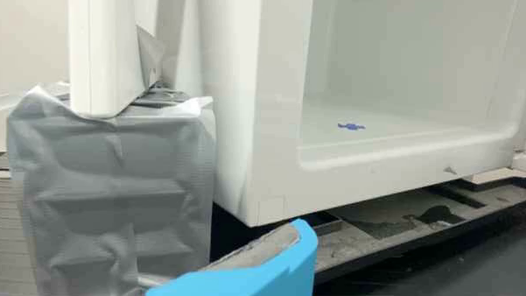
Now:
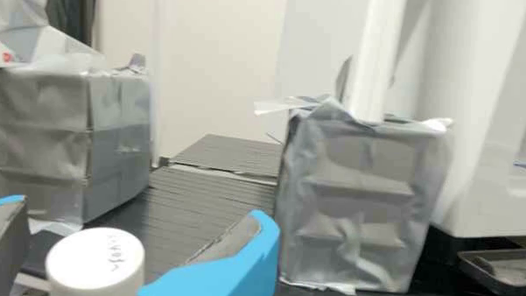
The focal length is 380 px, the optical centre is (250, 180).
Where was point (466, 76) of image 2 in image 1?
[230, 42]
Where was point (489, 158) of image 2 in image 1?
[266, 135]
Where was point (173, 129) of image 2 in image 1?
hidden
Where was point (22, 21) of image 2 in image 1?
out of view
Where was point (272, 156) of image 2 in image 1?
hidden
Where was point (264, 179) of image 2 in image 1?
hidden
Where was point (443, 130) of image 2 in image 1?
[197, 112]
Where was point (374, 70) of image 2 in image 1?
[88, 46]
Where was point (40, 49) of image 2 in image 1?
out of view
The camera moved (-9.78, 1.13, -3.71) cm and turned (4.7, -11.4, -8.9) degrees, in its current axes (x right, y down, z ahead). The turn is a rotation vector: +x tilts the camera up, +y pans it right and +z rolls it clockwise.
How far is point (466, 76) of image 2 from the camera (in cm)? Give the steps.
Same point in image 1: (230, 42)
Lens distortion: small
With the camera's turn undone = (230, 42) rotated by (-4.7, 11.4, 8.9) degrees = (324, 79)
Shift in x = 324 − 466 = -142 px
Pixels from centre = 324 − 250 = 74 px
Depth = (focal length × move right − pixels from centre × move ahead) / shift = (380 × (-9.78) − 74 × (-3.71)) / (-142) = (-3716.4 − (-274.54)) / (-142) = -3441.86 / (-142) = 24.2 cm
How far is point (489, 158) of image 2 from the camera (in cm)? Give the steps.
Same point in image 1: (266, 135)
Lens distortion: small
With the camera's turn undone = (266, 135) rotated by (-4.7, 11.4, 8.9) degrees = (347, 175)
Shift in x = 347 − 489 = -142 px
Pixels from centre = 347 − 250 = 97 px
Depth = (focal length × move right − pixels from centre × move ahead) / shift = (380 × (-9.78) − 97 × (-3.71)) / (-142) = (-3716.4 − (-359.87)) / (-142) = -3356.53 / (-142) = 23.6 cm
